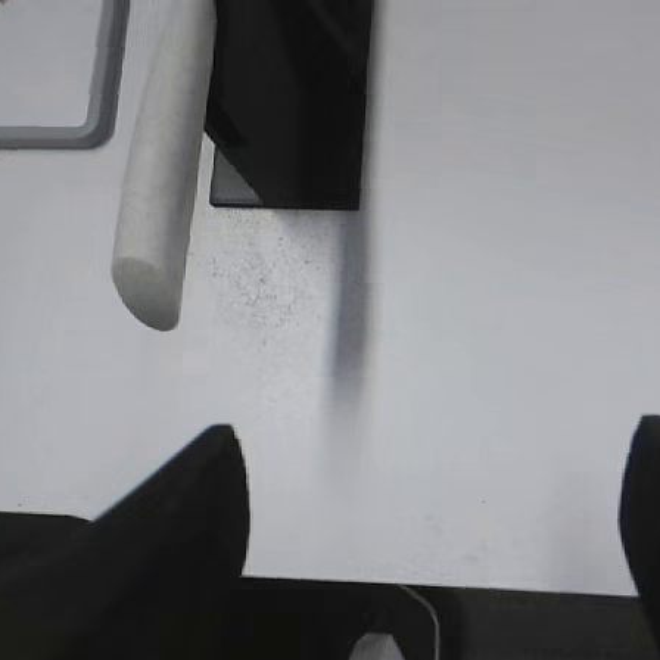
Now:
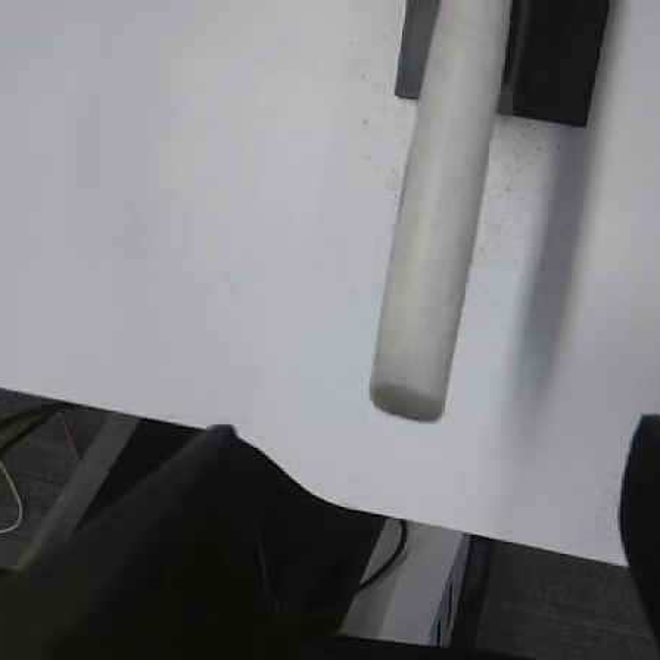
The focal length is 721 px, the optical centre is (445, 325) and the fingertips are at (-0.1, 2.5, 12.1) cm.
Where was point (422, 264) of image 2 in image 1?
[141, 165]
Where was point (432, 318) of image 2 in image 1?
[150, 205]
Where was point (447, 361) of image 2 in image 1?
[167, 240]
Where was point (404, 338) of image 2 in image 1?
[129, 223]
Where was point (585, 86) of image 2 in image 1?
[354, 179]
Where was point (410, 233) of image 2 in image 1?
[134, 152]
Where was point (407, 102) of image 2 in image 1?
[219, 207]
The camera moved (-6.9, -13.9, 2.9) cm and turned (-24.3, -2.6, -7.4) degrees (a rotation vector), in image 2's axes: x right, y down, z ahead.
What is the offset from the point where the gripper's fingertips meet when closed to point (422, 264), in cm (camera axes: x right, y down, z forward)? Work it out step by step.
Same point in image 1: (141, 165)
Lens distortion: small
With the camera's turn undone = (141, 165) rotated by (24.3, 2.6, 7.4) degrees = (165, -255)
Disparity in y = -255 - 264 = -519 px
Pixels from centre = -255 - 325 = -580 px
Depth = (focal length × move down - pixels from centre × move ahead) / disparity = (721 × (-13.9) - (-580) × 2.9) / (-519) = (-10021.9 - (-1682)) / (-519) = -8339.9 / (-519) = 16.1 cm
Right of the camera = (x - centre x) × depth / focal length = (422 - 445) × 16.1 / 721 = -0.5 cm
Down from the camera = (y - centre y) × depth / focal length = (264 - 325) × 16.1 / 721 = -1.4 cm
Offset = (right, down, depth) - fingertips = (-0.5, -1.4, 16.1) - (-0.1, 2.5, 12.1) = (-0.4, -3.9, 4.0) cm
Between the fingers? no
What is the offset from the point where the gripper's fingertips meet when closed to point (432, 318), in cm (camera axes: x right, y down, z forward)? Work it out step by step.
Same point in image 1: (150, 205)
Lens distortion: small
With the camera's turn undone = (150, 205) rotated by (24.3, 2.6, 7.4) degrees = (177, -195)
Disparity in y = -195 - 318 = -513 px
Pixels from centre = -195 - 325 = -520 px
Depth = (focal length × move down - pixels from centre × move ahead) / disparity = (721 × (-13.9) - (-520) × 2.9) / (-513) = (-10021.9 - (-1508)) / (-513) = -8513.9 / (-513) = 16.6 cm
Right of the camera = (x - centre x) × depth / focal length = (432 - 445) × 16.6 / 721 = -0.3 cm
Down from the camera = (y - centre y) × depth / focal length = (318 - 325) × 16.6 / 721 = -0.2 cm
Offset = (right, down, depth) - fingertips = (-0.3, -0.2, 16.6) - (-0.1, 2.5, 12.1) = (-0.2, -2.7, 4.5) cm
Between the fingers? no
